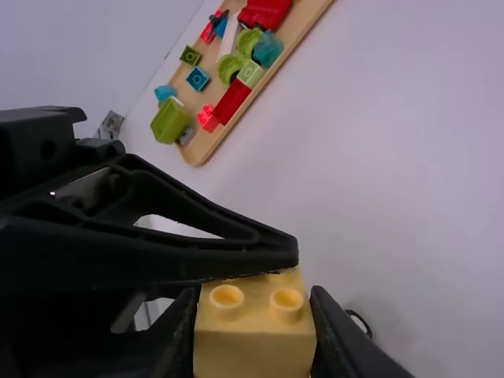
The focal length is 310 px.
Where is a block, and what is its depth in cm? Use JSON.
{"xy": [254, 327], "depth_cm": 7.7}
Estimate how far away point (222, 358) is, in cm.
7.8
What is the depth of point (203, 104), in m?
0.52
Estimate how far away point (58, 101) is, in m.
0.71
